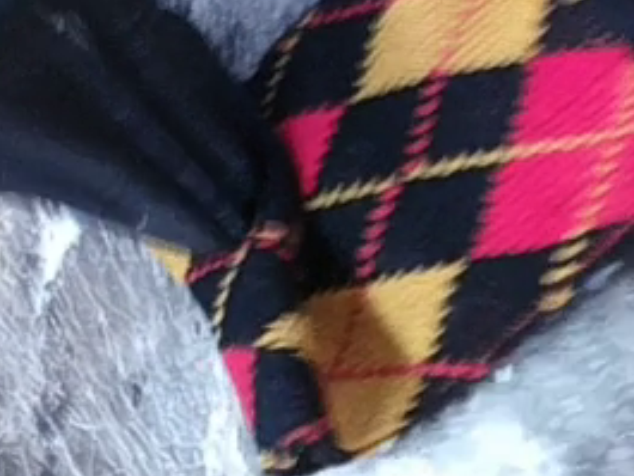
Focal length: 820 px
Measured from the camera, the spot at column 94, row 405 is 7 in away.
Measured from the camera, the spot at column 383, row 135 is 6 in away.
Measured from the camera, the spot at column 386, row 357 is 5 in away.
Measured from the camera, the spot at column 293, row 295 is 5 in away.
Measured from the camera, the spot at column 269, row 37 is 7 in away.
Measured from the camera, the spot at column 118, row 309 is 7 in away.
